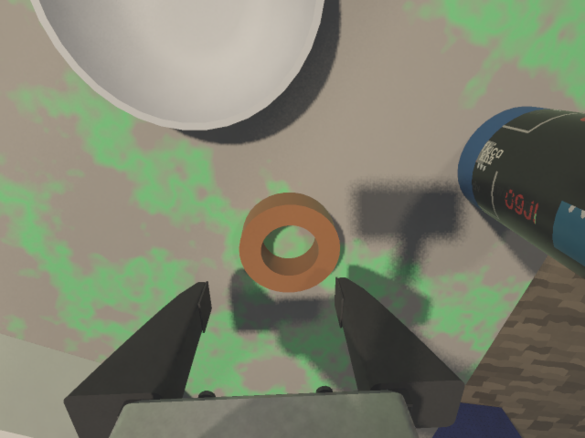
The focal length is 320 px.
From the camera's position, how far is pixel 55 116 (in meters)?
0.161

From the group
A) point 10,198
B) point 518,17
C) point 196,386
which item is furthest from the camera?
point 196,386

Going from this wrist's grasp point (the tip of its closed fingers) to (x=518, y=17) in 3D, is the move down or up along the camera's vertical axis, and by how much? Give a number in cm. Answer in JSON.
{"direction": "up", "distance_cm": 13.2}

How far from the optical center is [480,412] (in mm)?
1307

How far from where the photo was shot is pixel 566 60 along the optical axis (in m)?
0.161

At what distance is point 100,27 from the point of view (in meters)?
0.135

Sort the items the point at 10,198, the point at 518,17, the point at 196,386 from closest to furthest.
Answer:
the point at 518,17 → the point at 10,198 → the point at 196,386

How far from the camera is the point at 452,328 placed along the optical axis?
0.232 metres

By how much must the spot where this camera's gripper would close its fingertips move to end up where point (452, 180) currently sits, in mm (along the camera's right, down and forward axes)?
(101, -59, 23)

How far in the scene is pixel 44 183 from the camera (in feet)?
0.575

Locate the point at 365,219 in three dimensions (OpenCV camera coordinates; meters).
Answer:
(0.043, 0.000, 0.193)

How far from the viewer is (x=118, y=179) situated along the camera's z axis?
176 millimetres

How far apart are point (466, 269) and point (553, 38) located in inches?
5.24

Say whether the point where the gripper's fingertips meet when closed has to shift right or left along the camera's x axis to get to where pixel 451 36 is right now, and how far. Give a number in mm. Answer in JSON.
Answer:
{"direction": "right", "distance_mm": 86}

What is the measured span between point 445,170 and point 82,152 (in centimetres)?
19.7

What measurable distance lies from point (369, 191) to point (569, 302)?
1.368 metres

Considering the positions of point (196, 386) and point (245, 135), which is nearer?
point (245, 135)

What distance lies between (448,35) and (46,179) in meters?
0.219

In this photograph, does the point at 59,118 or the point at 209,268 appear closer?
the point at 59,118

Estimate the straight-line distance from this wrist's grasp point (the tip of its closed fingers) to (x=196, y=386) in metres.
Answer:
0.138

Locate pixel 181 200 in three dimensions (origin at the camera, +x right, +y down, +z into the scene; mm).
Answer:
(-63, -11, 183)

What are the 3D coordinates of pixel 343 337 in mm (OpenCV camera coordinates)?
(36, 85, 231)

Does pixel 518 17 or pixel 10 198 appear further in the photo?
pixel 10 198

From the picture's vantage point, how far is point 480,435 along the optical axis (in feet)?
3.974

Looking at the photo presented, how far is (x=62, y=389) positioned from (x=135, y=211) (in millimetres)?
129

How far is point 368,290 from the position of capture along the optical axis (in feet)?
0.704

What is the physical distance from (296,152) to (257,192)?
0.104 ft
